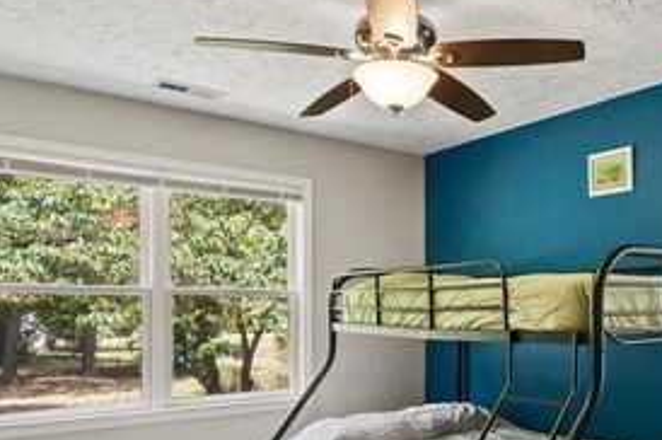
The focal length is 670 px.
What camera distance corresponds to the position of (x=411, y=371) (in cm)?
475

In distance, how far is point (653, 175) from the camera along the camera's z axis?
10.8ft

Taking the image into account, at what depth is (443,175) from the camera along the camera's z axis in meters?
4.84

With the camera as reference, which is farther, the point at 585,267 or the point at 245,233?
the point at 245,233

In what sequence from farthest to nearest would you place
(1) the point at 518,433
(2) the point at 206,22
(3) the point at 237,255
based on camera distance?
1. (3) the point at 237,255
2. (1) the point at 518,433
3. (2) the point at 206,22

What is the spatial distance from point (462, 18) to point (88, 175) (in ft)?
7.20

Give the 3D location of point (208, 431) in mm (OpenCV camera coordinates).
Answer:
(-696, 1253, 3974)

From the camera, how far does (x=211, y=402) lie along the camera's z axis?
401 centimetres

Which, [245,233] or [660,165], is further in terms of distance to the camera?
[245,233]

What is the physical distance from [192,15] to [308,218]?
1.76m

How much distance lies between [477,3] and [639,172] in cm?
144

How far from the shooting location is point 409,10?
2.21 meters

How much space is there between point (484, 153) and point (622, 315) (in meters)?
2.20

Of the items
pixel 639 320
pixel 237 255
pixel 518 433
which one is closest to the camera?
pixel 639 320

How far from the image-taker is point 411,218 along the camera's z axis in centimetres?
494

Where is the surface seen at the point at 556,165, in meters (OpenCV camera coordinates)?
(1.36, -0.33, 3.90)

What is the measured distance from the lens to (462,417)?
146 inches

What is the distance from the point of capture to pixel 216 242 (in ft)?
13.9

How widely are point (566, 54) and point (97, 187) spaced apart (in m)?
2.70

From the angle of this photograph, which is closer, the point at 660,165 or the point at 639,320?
the point at 639,320

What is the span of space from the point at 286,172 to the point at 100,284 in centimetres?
128

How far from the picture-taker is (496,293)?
262 cm

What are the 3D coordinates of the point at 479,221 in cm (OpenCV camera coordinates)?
(101, 1, 444)
